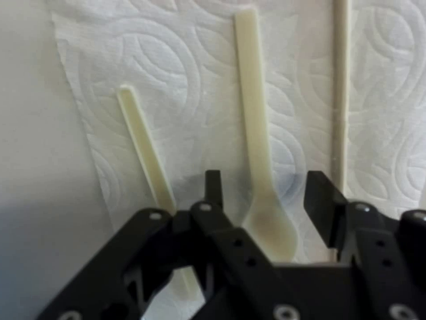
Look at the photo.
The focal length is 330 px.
depth order the white paper towel located at (x=185, y=53) vs pixel (x=280, y=232) - farther = pixel (x=280, y=232)
depth order pixel (x=255, y=257) vs pixel (x=192, y=174) - farther = pixel (x=192, y=174)
depth order the spoon located at (x=255, y=110) vs pixel (x=418, y=197) - farther = pixel (x=418, y=197)
depth order pixel (x=190, y=27) vs pixel (x=338, y=120) - farther = pixel (x=338, y=120)
lens-to-pixel (x=184, y=146) distance = 17.3 centimetres
the white paper towel located at (x=185, y=53) / the spoon located at (x=255, y=110) distance = 4.4 centimetres
range pixel (x=255, y=257) to pixel (x=418, y=197) = 14.7 centimetres
